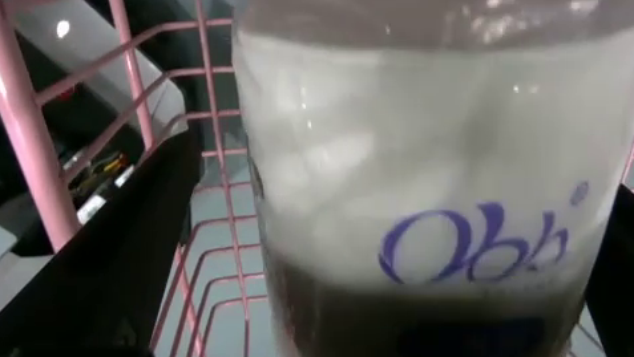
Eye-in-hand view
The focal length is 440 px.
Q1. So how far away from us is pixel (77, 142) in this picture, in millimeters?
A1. Its depth is about 679 millimeters.

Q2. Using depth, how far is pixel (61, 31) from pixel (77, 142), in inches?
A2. Straight line: 7.2 inches.

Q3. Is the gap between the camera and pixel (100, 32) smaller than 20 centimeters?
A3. Nope.

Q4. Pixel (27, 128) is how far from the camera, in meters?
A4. About 0.106 meters.

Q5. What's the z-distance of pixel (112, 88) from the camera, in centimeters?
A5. The camera is 60.3 centimeters from pixel (112, 88).

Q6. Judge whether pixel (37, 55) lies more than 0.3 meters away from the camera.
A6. Yep.

